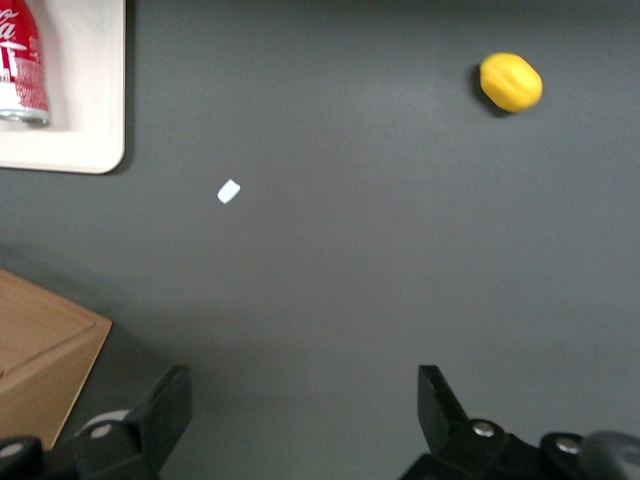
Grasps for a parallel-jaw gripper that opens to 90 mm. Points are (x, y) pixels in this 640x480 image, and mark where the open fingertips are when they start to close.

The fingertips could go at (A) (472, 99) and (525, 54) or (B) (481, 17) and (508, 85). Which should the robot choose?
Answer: A

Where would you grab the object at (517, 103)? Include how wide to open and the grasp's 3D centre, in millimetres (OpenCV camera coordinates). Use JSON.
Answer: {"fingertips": [[481, 57], [531, 107]], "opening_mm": 90, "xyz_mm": [226, -196, 474]}

